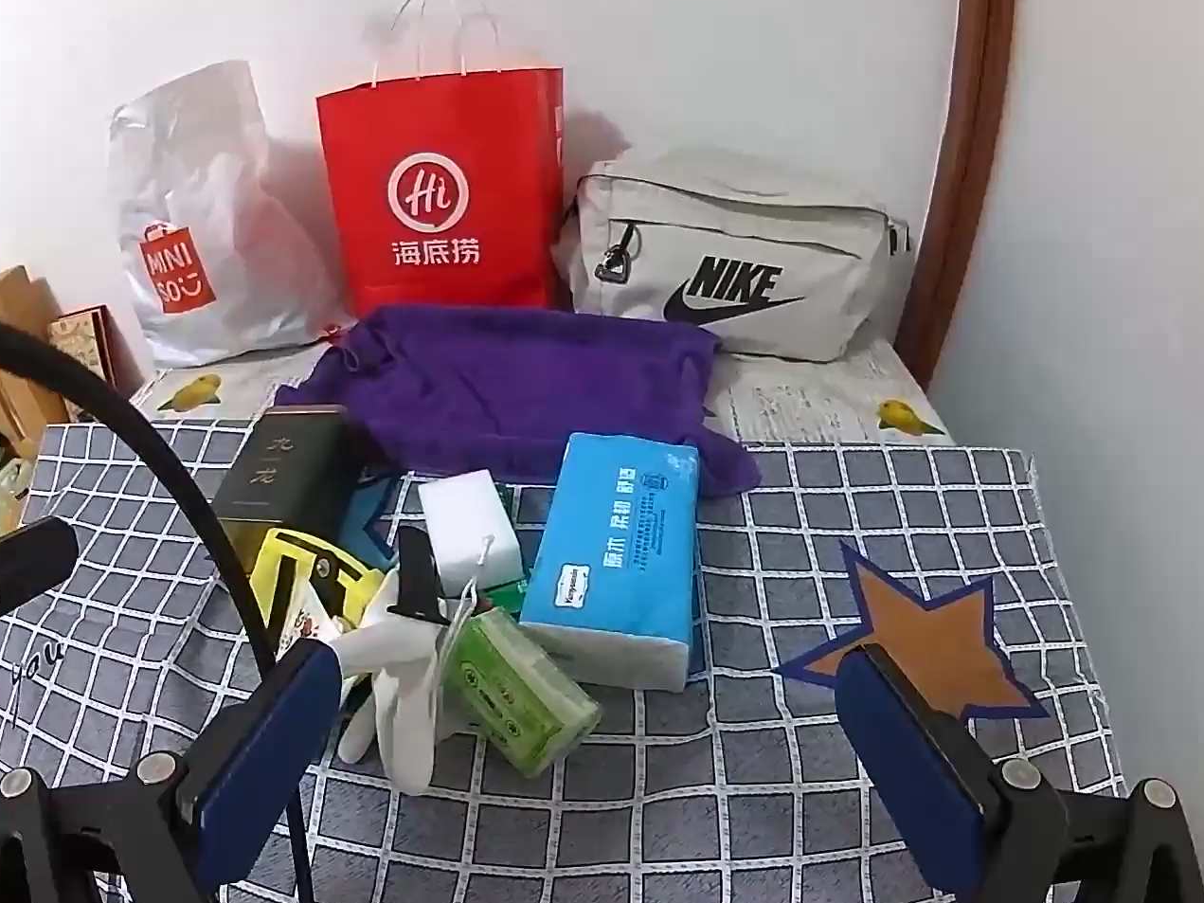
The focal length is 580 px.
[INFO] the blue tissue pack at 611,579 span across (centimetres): 9
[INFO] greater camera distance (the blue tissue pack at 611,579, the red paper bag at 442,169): red paper bag
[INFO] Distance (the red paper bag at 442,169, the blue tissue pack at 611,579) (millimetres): 429
